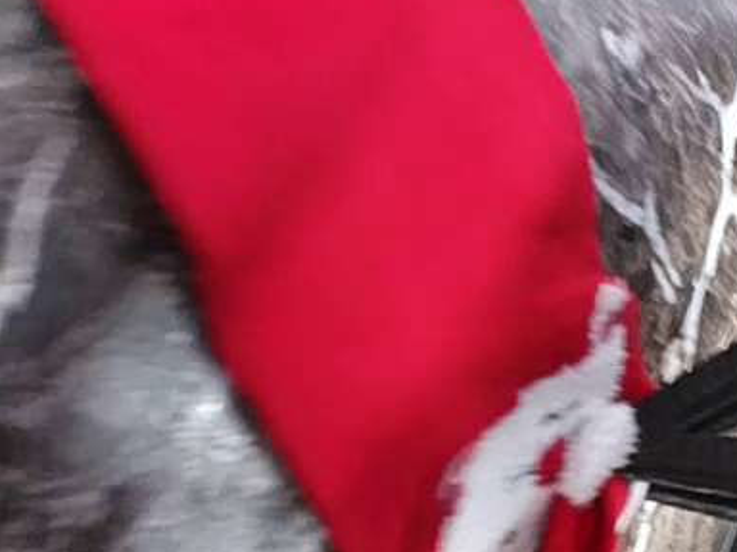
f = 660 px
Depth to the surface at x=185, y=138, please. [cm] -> 8.2 cm.
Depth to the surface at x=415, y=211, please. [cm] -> 10.2 cm.
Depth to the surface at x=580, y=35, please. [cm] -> 13.6 cm.
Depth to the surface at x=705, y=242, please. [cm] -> 17.8 cm.
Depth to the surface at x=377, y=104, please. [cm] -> 9.7 cm.
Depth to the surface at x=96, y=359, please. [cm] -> 7.8 cm.
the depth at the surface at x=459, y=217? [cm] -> 10.7 cm.
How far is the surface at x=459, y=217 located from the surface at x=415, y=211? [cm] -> 0.9 cm.
